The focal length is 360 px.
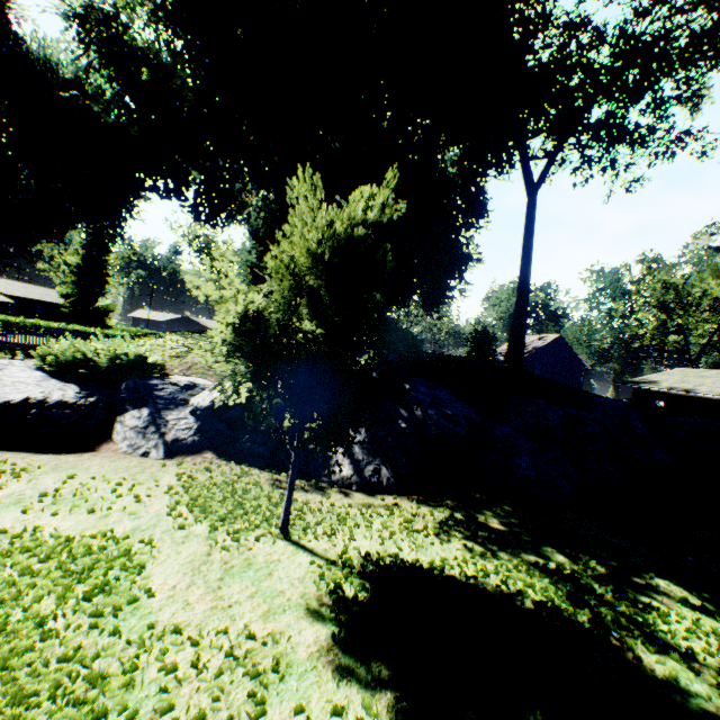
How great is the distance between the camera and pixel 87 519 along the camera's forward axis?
16.1ft

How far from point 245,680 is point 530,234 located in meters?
17.5

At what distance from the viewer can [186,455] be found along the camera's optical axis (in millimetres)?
7793

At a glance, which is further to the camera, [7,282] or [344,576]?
[7,282]

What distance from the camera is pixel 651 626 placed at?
442cm

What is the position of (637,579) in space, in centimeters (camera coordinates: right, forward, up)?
(423, 549, -335)

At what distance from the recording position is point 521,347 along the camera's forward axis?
15.4m

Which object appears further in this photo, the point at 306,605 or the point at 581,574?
the point at 581,574

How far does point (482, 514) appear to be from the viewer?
280 inches

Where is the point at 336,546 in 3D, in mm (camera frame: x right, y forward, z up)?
(-331, 5172, -2675)

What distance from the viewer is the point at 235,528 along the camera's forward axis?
17.2 feet

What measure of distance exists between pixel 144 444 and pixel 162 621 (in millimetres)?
5041

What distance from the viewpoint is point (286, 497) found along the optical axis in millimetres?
5156

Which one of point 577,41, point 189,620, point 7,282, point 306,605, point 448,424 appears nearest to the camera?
point 189,620

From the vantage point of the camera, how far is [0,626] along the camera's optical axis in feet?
9.97

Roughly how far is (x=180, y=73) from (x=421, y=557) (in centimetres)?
2482

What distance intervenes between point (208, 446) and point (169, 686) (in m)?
5.77

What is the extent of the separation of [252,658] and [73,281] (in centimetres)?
7316

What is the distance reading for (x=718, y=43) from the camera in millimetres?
11852

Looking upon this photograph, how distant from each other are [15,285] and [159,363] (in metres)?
63.5

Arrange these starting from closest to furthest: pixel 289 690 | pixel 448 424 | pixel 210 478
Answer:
pixel 289 690 < pixel 210 478 < pixel 448 424

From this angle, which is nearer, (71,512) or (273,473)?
(71,512)

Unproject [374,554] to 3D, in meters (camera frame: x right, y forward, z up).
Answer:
(0.20, 5.04, -2.71)
